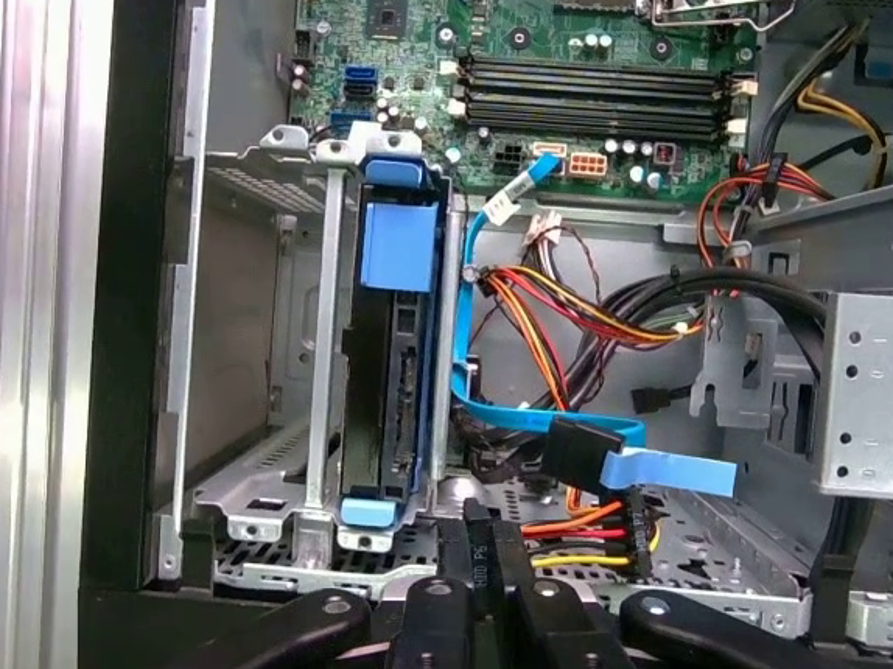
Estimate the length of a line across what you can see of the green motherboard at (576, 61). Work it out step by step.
Actual size ≈ 24.3 cm
Edges: (296, 49), (753, 69)
Apparent size = √((753 - 296)² + (69 - 49)²) = 457 px
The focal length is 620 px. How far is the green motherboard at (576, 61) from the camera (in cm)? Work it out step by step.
Depth = focal length × actual size / apparent size = 620 × 24.3 / 457 = 33.0 cm
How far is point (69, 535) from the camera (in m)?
0.36
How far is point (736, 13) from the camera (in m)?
0.32
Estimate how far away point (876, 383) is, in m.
0.18
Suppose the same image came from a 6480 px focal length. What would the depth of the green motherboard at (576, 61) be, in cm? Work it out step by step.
Depth = focal length × actual size / apparent size = 6480 × 24.3 / 457 = 344.6 cm
